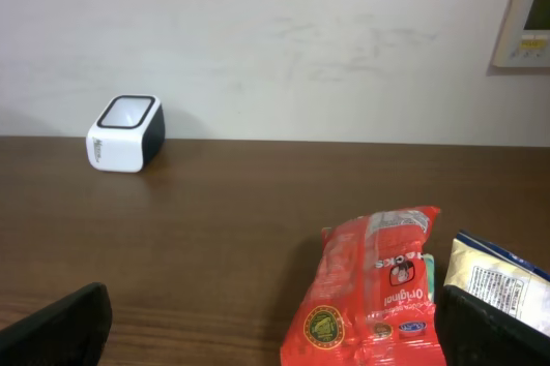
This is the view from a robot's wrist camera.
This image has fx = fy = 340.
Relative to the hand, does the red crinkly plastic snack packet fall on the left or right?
right

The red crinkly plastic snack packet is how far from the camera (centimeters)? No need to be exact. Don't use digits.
twenty centimetres

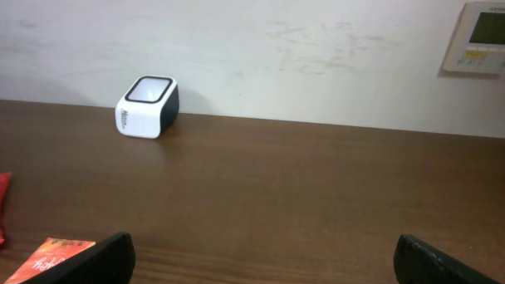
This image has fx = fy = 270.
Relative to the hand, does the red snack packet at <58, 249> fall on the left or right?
left

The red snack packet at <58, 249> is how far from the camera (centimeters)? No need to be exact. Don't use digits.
twenty-six centimetres

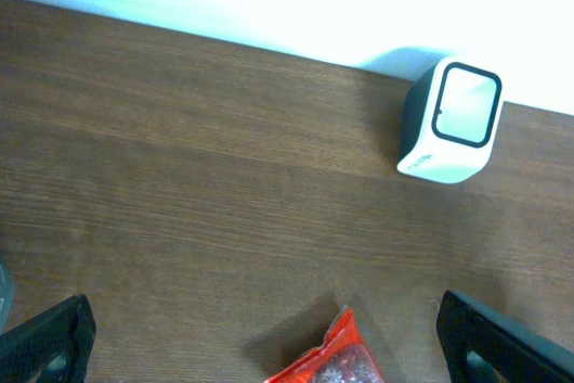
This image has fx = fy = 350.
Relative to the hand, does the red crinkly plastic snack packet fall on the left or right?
right

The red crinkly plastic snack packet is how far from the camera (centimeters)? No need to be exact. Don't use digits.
thirty-three centimetres

